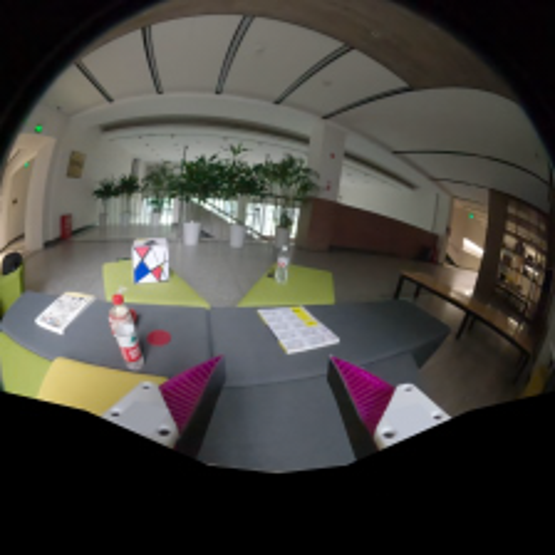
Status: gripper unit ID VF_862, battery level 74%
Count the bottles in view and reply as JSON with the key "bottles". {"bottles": 2}
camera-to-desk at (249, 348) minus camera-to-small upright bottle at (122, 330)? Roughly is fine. 28 centimeters.
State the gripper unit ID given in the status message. VF_862
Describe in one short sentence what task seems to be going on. A two-jawed gripper seems to be about to pick up or move items on a grey surface.
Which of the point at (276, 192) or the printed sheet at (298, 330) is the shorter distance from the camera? The printed sheet at (298, 330).
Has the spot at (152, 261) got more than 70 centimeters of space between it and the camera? Yes.
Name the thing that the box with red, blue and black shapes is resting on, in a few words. A yellow-green seat
